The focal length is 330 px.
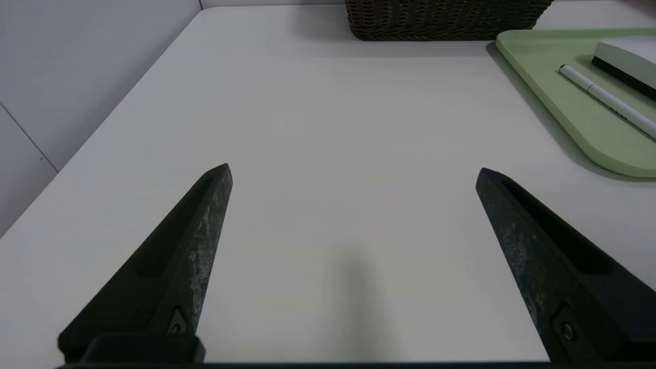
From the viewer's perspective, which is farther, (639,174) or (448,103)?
(448,103)

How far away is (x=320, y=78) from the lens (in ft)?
1.193

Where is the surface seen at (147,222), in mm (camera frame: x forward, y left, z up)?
(224, 123, -24)

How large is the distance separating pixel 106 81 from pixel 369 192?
0.988 feet

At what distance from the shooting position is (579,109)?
0.305 m

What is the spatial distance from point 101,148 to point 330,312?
24.6 cm

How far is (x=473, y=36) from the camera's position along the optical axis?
1.395 feet

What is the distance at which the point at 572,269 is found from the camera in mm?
76

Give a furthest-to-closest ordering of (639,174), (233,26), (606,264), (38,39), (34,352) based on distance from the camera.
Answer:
(233,26) > (38,39) > (639,174) > (34,352) > (606,264)

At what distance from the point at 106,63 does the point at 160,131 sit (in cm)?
11.7

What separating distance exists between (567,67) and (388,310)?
0.343 meters

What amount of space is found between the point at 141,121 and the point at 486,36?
0.421 metres

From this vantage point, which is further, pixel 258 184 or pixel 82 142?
pixel 82 142

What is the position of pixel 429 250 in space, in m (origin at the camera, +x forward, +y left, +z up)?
(0.202, -0.062, -0.039)

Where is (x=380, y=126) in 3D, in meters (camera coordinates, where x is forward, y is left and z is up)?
(0.296, -0.047, 0.054)

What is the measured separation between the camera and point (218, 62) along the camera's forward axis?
399 mm

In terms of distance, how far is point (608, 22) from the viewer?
47.5 centimetres

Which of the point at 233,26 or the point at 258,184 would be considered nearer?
the point at 258,184

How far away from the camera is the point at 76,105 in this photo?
0.300 metres

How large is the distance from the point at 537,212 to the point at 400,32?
15.21 inches

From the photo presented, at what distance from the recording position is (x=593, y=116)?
0.296m

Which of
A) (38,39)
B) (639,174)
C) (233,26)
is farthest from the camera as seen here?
(233,26)

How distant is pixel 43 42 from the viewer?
26.6cm
